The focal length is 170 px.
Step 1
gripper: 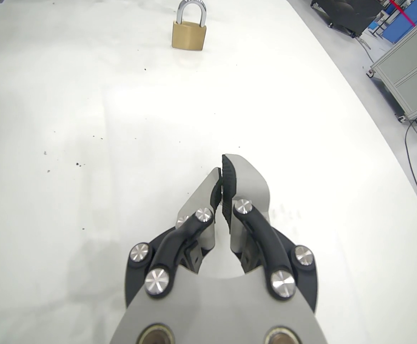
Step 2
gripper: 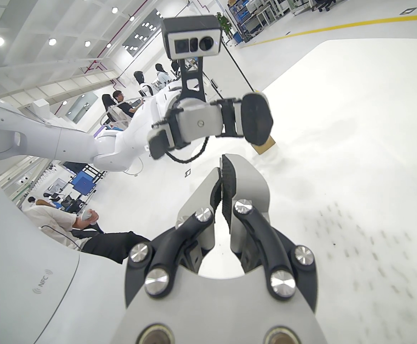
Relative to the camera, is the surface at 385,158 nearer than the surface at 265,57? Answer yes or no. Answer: yes
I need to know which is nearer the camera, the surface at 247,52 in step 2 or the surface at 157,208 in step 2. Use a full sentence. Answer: Of the surface at 247,52 in step 2 and the surface at 157,208 in step 2, the lower depth value goes to the surface at 157,208 in step 2.
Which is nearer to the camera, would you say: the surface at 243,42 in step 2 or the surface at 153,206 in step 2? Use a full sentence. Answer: Depth-wise, of the surface at 243,42 in step 2 and the surface at 153,206 in step 2, the nearer is the surface at 153,206 in step 2.
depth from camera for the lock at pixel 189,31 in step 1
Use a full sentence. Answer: The lock at pixel 189,31 in step 1 has a depth from the camera of 22.2cm.
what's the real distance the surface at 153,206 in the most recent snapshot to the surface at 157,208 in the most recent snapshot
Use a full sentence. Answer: A straight line from the surface at 153,206 in the most recent snapshot to the surface at 157,208 in the most recent snapshot would be 15.8cm long.
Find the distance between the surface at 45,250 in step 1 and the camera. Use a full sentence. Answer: The depth at the surface at 45,250 in step 1 is 11.8cm.
